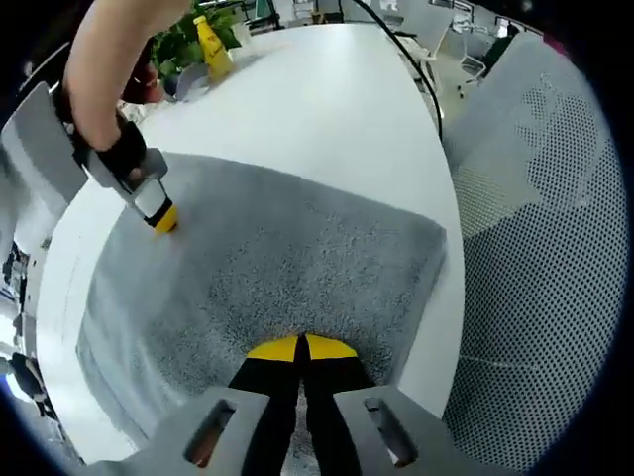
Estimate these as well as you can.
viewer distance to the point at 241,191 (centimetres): 16.1
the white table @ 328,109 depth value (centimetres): 22.6
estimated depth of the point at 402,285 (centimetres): 11.0
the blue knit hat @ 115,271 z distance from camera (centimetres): No blue knit hat in view.
